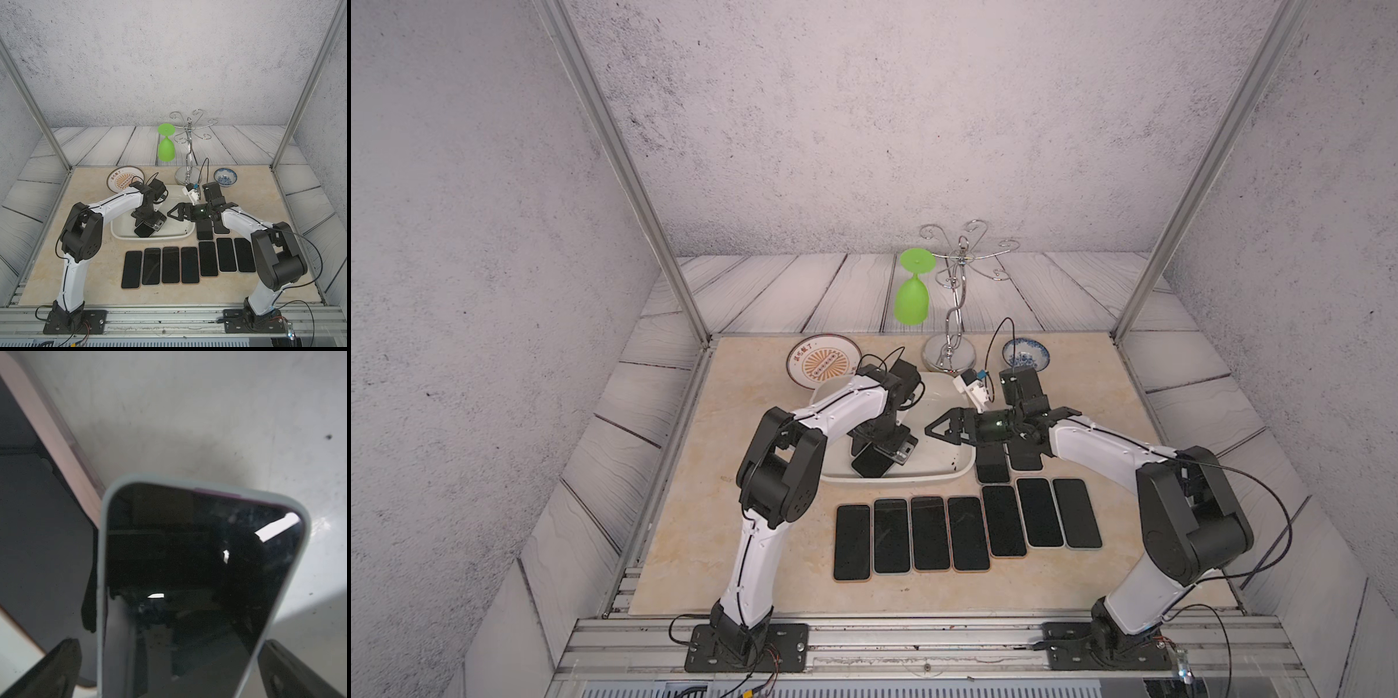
In this image, the depth of pixel (3,409) is roughly 0.08 m.
The distance from the camera to pixel (245,483) comes out to 0.09 m.
In the real scene, pixel (46,666) and pixel (16,469) are separated by 0.08 m, point to point.
Measured in 3D, the distance from pixel (341,425) to pixel (245,483) is 0.04 m.
